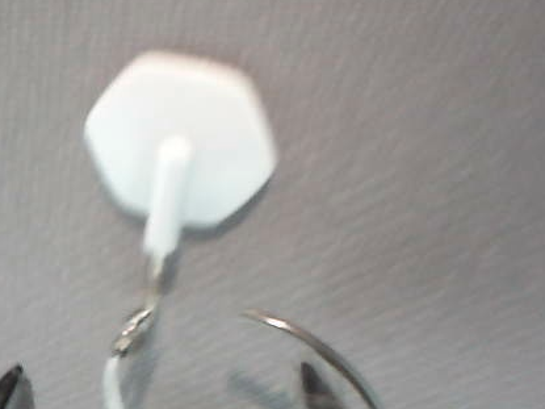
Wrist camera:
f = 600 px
What's the image-vertical offset of the earring located at (250, 376) from the gripper's line in the wrist camera? Report lengths in m. Round it.
=> 0.02 down
Could you tell me the side and height adjustment to line the gripper up with the hook located at (179, 155)? Report lengths in m. Round it.
=> 0.00 to the right, 0.03 up
Operator check: the earring located at (250, 376) left or right of TCP?
=> right
distance camera the earring located at (250, 376)
Report lengths in m. Round it. Just the number.
=> 0.12
